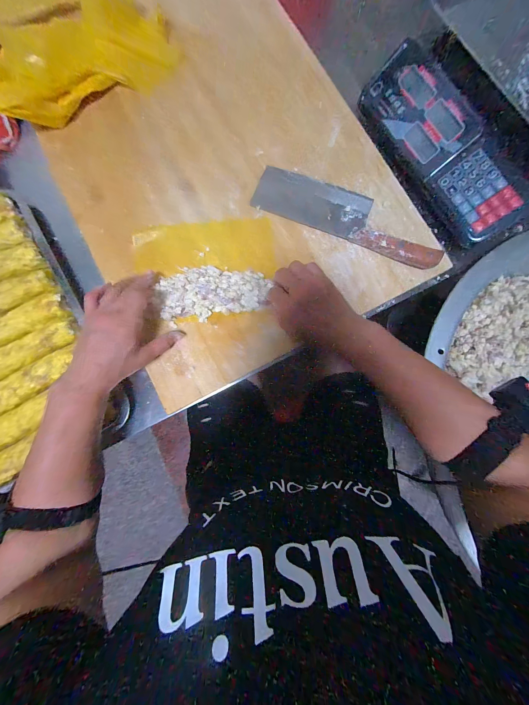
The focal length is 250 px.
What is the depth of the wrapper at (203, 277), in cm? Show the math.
Endpoints: (133, 263), (275, 263)
Physical span ≈ 20.8 cm
Span in pixels = 275 − 133 = 142 px
Depth = focal length × physical span / span in pixels = 250 × 20.8 / 142 = 36.6 cm
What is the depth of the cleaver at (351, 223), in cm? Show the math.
Endpoints: (257, 182), (444, 254)
Physical span ≈ 31.1 cm
Span in pixels = √((444 − 257)² + (254 − 182)²) = 200 px
Depth = focal length × physical span / span in pixels = 250 × 31.1 / 200 = 38.9 cm
